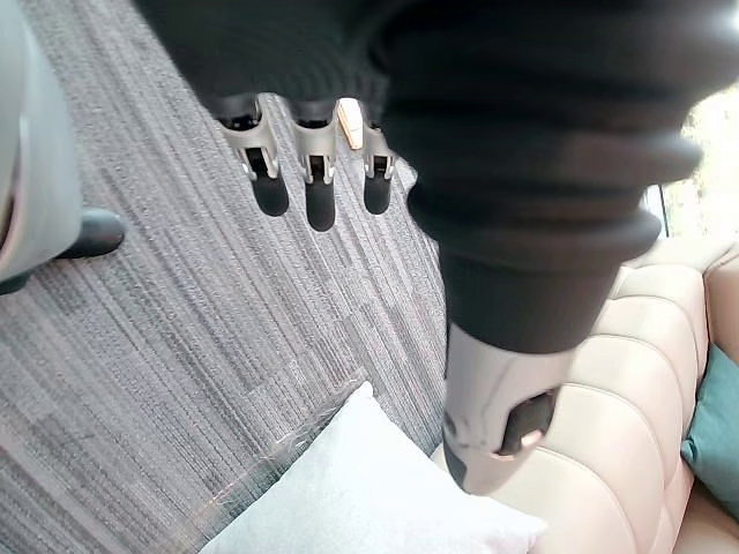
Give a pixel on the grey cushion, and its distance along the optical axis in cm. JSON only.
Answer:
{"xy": [370, 491], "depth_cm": 53.1}

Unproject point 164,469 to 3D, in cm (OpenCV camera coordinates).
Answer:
(-32.1, 27.6, 52.6)

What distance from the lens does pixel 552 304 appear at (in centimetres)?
6.1

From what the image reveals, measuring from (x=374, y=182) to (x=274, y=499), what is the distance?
59.3cm

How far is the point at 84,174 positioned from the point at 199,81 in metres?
0.536

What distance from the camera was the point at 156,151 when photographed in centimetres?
51.5

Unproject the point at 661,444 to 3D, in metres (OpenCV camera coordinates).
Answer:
(0.547, 0.310, 0.678)

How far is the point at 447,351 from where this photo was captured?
0.083 meters

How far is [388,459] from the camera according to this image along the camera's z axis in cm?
57.0

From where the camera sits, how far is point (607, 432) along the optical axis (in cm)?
65.2

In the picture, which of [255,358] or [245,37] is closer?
[245,37]

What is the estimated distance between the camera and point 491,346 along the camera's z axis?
0.226 feet

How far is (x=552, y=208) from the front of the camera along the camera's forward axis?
2.10 inches

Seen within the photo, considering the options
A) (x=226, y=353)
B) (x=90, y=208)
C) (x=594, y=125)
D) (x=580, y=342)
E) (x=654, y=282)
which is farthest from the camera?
(x=654, y=282)

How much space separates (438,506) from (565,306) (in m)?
0.541

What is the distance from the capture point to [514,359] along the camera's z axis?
0.068 meters

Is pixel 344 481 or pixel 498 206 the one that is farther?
pixel 344 481

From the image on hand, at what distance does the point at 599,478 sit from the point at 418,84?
2.428ft
